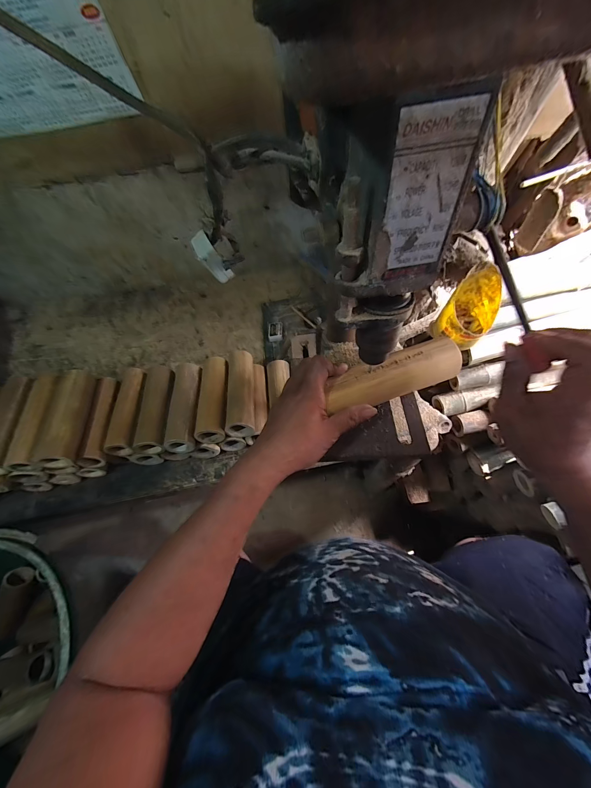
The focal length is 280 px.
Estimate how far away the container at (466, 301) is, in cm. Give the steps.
Edge pixels: (488, 261), (435, 338)
Real size: about 17.9 cm
Size in the image = sqrt((488 - 435)^2 + (338 - 261)^2) = 93 px
Distance = focal length * real size / size in the image = 280 * 17.9 / 93 = 53.9 cm
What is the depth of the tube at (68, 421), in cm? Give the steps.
Edge pixels: (83, 371), (50, 470)
Real size: about 18.9 cm
Size in the image = sqrt((83 - 50)^2 + (470 - 371)^2) = 104 px
Distance = focal length * real size / size in the image = 280 * 18.9 / 104 = 50.9 cm
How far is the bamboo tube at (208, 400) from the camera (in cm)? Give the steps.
Edge pixels: (211, 357), (209, 444)
Real size: about 17.6 cm
Size in the image = sqrt((211 - 209)^2 + (444 - 357)^2) = 87 px
Distance = focal length * real size / size in the image = 280 * 17.6 / 87 = 56.6 cm
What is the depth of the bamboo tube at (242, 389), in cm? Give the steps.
Edge pixels: (240, 350), (239, 438)
Real size: about 17.8 cm
Size in the image = sqrt((240 - 239)^2 + (438 - 350)^2) = 88 px
Distance = focal length * real size / size in the image = 280 * 17.8 / 88 = 56.6 cm
